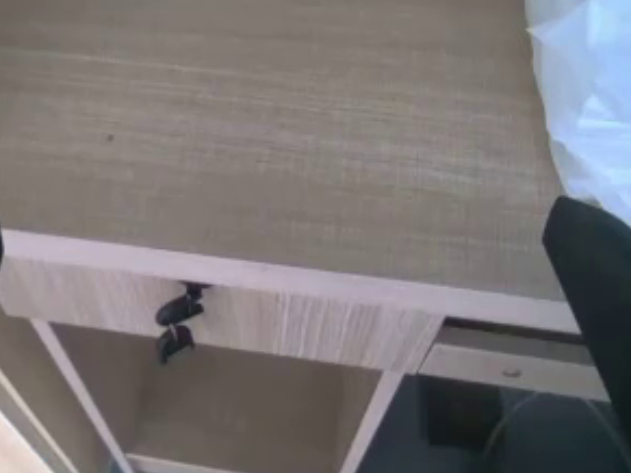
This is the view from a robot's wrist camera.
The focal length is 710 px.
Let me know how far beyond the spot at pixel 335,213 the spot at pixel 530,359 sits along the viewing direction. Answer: 7.8cm.
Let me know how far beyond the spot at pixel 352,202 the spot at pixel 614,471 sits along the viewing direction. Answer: 64.7cm.
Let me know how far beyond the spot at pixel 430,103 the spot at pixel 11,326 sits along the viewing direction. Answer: 11.2cm.
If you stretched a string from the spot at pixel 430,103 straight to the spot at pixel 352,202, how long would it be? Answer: 8.6cm.
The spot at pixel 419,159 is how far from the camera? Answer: 39.5cm.
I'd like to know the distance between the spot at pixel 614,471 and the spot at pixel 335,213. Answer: 82.8cm.
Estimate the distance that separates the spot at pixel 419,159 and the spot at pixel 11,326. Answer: 34.3cm.
